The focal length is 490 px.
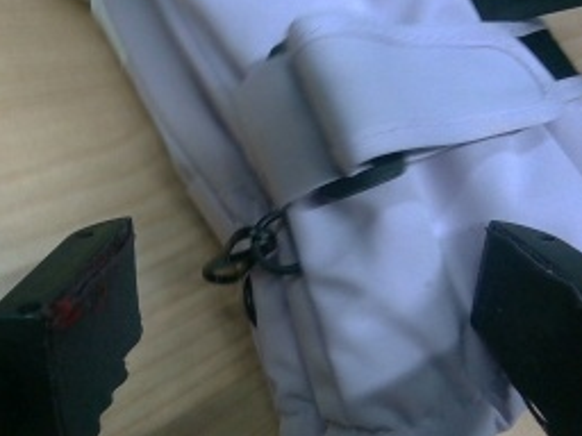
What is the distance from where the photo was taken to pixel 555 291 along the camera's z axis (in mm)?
78

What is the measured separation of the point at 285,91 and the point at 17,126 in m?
0.084

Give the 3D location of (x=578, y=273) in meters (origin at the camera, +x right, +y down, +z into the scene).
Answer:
(0.044, 0.009, 0.078)

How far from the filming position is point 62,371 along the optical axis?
0.062 m

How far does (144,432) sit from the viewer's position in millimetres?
106

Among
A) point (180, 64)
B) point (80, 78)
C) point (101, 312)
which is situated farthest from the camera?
point (80, 78)

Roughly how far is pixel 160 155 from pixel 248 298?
62 mm

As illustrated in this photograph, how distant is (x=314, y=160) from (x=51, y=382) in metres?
0.055

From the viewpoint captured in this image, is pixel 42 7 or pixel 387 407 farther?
pixel 42 7

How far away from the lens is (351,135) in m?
0.085

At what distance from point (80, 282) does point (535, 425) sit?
0.134 metres

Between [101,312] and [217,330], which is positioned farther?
[217,330]

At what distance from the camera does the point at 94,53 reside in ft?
0.502

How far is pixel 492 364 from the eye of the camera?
97 mm

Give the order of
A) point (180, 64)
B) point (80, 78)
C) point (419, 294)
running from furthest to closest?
point (80, 78) → point (180, 64) → point (419, 294)

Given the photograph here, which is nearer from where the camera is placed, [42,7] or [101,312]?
[101,312]

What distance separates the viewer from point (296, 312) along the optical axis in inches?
3.72

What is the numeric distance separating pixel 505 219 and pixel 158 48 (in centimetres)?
9.3

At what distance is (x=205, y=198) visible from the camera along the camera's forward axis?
0.390 feet

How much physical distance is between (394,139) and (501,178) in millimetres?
35

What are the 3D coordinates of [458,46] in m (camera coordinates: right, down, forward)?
(0.036, -0.037, 0.109)

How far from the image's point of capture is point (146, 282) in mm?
123

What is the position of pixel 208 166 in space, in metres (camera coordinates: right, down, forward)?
(-0.020, -0.012, 0.116)
